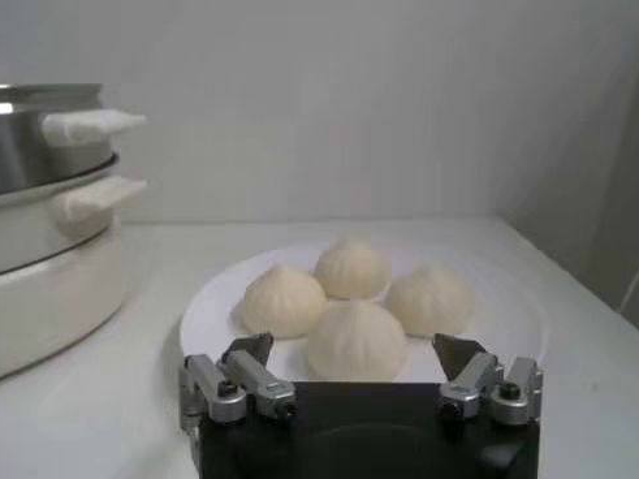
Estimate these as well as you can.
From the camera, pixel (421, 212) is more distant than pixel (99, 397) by 0.341 m.
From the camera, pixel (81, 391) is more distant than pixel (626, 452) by 0.073 m.
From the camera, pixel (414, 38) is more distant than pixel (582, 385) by 0.252 m.
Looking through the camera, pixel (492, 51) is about 0.582 m away.
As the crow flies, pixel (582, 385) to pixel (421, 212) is 0.384 m.
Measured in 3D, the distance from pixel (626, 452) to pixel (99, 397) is 0.377 m.
